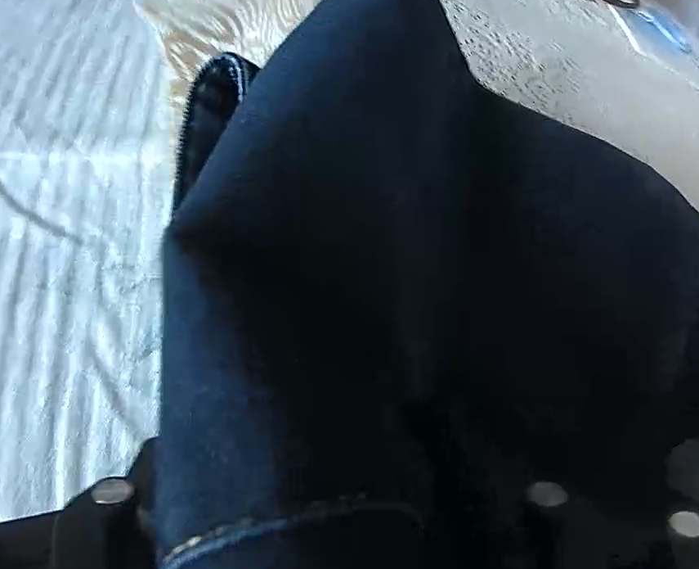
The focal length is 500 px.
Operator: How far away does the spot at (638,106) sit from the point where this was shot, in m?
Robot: Approximately 0.315 m
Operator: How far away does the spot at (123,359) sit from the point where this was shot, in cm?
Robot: Approximately 16.1 cm
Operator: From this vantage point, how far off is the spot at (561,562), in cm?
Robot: Approximately 6.5 cm
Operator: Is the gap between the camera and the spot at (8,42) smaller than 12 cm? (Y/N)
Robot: N
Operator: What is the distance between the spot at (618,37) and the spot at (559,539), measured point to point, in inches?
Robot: Approximately 17.3 in
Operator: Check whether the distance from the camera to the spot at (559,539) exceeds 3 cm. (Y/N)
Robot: Y
